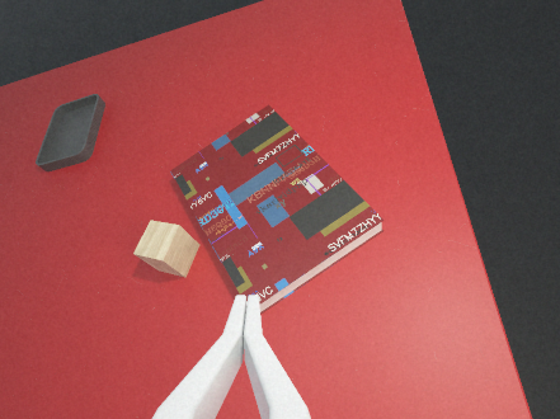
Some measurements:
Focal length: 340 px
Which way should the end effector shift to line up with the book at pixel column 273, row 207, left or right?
right
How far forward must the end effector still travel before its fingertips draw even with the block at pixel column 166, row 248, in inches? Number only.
9
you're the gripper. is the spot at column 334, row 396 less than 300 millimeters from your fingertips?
Yes
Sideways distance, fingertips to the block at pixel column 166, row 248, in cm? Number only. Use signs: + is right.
-10
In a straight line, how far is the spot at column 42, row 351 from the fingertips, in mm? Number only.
412
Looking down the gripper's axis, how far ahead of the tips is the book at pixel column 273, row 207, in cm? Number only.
26
